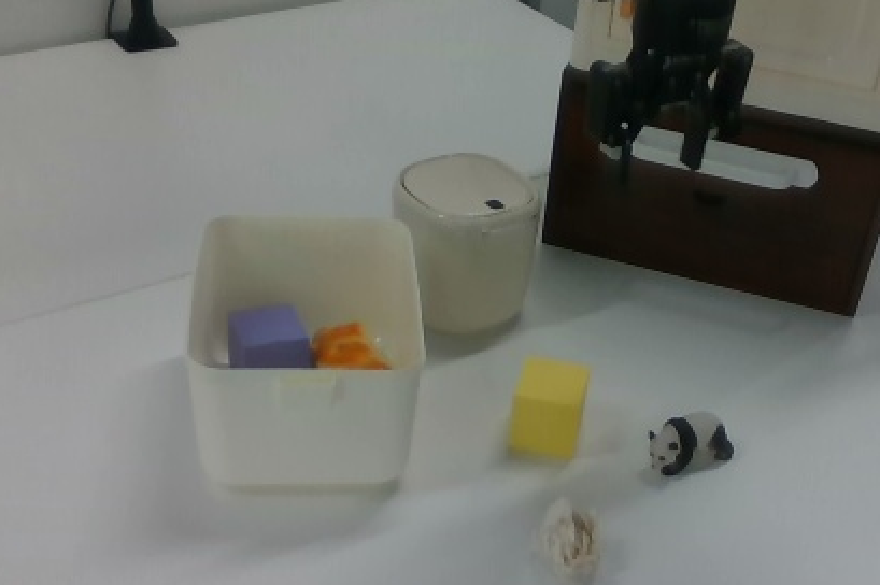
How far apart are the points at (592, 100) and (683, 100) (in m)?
0.076
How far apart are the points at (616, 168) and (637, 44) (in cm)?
10.3
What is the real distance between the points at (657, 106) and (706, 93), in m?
0.047
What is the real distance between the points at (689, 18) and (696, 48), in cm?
2.5
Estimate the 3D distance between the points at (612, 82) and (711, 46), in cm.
7.8
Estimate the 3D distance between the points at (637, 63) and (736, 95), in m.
0.105
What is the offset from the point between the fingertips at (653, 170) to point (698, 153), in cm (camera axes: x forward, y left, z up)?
0.3, -3.7, 1.4
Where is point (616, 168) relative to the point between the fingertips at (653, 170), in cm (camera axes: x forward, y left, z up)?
-3.3, 3.3, -0.2
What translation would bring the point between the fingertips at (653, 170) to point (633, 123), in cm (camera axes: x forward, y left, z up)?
-5.9, 2.2, 3.1
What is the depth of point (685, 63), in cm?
100.5
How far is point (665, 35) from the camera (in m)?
0.965
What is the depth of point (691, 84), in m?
1.021
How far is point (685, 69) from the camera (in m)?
1.008
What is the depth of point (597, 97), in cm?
99.5
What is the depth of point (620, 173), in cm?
103.6
